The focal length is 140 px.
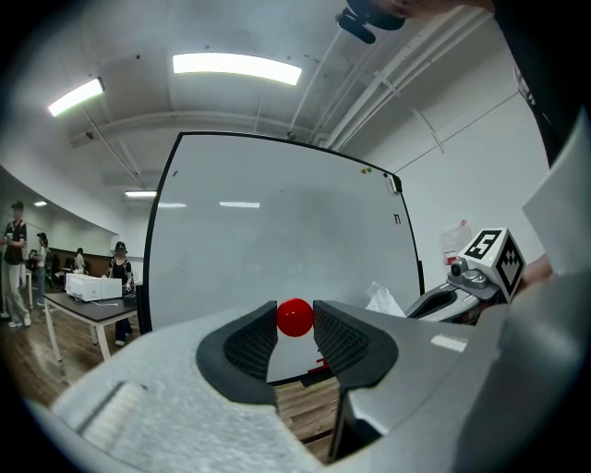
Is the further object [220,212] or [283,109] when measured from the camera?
[283,109]

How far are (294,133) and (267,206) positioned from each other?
1765 millimetres

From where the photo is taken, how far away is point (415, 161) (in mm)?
1131

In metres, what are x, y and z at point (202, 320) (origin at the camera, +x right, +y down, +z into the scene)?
(-0.249, 0.232, 0.299)

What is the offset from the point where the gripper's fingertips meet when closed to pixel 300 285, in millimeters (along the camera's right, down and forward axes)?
(8, 103, 295)

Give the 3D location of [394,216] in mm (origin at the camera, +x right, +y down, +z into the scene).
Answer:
(537, -95, 657)

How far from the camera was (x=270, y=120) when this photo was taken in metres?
1.761

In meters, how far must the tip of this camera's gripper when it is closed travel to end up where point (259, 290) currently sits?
0.300

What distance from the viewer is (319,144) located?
192.9cm

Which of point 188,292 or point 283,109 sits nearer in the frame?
point 188,292

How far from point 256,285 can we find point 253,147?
0.497 metres

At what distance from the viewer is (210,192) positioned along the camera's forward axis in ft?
1.275

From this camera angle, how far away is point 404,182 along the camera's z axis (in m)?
1.276

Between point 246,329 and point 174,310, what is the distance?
15.94 inches

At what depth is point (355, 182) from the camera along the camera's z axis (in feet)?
1.997

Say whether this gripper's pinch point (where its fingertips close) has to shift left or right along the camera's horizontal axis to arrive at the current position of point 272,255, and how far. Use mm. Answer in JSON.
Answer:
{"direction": "left", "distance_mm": 74}

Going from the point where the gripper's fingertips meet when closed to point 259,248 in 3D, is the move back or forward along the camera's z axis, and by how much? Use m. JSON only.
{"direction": "forward", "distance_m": 0.289}

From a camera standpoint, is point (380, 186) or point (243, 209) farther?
point (380, 186)

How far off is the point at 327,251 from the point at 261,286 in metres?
0.240

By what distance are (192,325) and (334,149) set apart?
7.732ft

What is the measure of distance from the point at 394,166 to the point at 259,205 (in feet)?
5.796

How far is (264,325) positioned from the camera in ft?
0.257

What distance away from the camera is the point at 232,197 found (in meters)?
0.408

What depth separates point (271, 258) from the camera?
1.321 feet

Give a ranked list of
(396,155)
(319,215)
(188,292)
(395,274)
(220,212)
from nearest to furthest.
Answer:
(188,292), (220,212), (319,215), (395,274), (396,155)

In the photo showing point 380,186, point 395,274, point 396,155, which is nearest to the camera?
point 395,274

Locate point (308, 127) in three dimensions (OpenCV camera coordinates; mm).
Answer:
(225, -1782, 1973)
